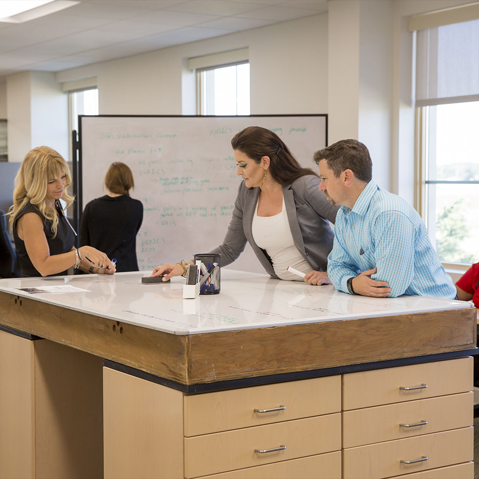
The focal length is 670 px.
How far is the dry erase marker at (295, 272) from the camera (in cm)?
260.4
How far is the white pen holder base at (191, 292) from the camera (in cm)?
215.4
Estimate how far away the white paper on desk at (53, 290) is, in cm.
243.6
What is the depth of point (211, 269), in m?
2.291
